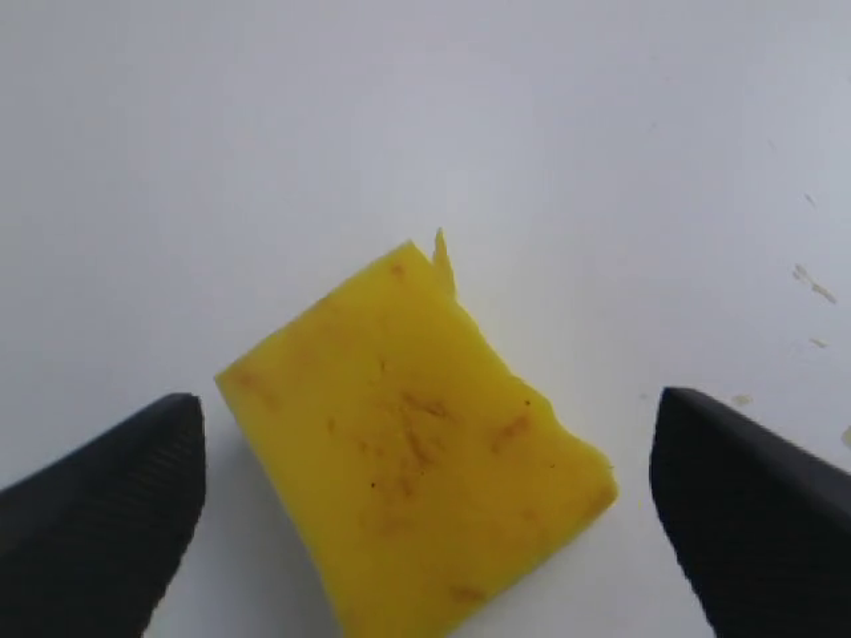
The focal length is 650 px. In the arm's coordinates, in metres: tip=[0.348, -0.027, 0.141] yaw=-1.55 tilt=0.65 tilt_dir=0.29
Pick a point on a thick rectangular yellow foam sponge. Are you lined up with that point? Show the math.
Thick rectangular yellow foam sponge: pixel (430, 477)
Spot straight below the gripper: (490, 465)
Error right in the picture ≈ -0.020 m
Error up in the picture ≈ -0.005 m
Picture right, in the arm's axes = (cos(yaw), sin(yaw)) = (cos(-1.55), sin(-1.55)) = (0.021, -1.000)
Picture up, in the arm's axes = (-sin(yaw), cos(yaw)) = (1.000, 0.021)
Move = error right * picture right + error up * picture up = -0.020 * (0.021, -1.000) + (-0.005) * (1.000, 0.021) = (-0.005, 0.020) m
New position = tip + move = (0.348, -0.027) + (-0.005, 0.020) = (0.343, -0.007) m
Length of the move = sqrt((-0.005)^2 + 0.020^2) = 0.021 m
Lined up (within 0.02 m)? 0.021 >= 0.02, so no
